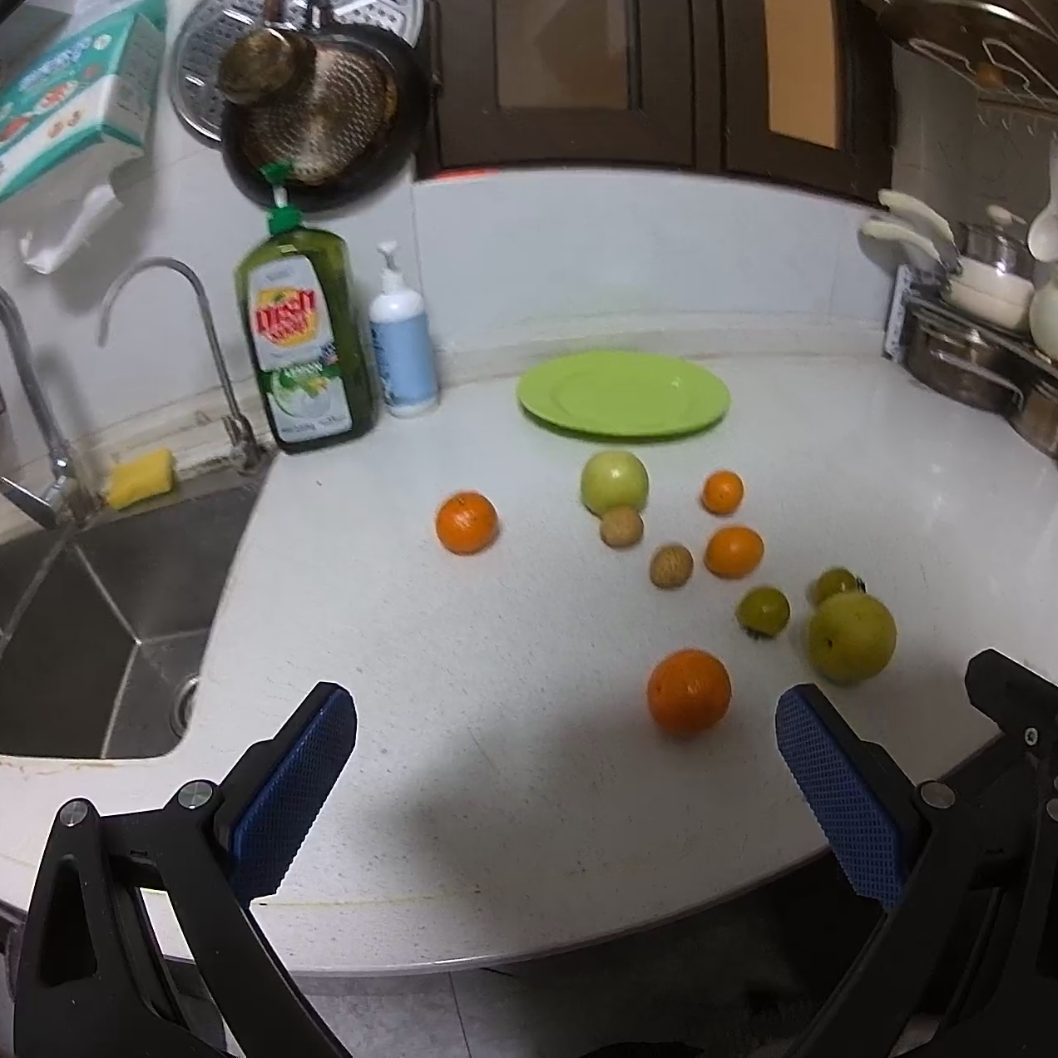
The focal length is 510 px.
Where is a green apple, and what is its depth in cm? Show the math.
Position in the image: (615, 477)
Edges: (580, 483), (648, 483)
Size in pixels = 648 − 580 = 68 px
Real size ≈ 4.7 cm
Distance from the camera = focal length × real size ÷ size in pixels = 510 × 4.7 ÷ 68 = 35.2 cm
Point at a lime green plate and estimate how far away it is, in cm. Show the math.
Position in the image: (624, 395)
Edges: (518, 385), (729, 403)
Size in pixels = √((729 − 518)² + (403 − 385)²) = 212 px
Real size ≈ 21.9 cm
Distance from the camera = focal length × real size ÷ size in pixels = 510 × 21.9 ÷ 212 = 52.7 cm
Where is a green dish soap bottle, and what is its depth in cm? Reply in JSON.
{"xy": [301, 320], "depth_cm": 38.7}
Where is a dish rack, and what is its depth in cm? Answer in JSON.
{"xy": [915, 294], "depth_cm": 59.6}
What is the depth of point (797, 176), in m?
0.568
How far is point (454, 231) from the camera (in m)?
0.485
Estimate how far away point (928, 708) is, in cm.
22.4
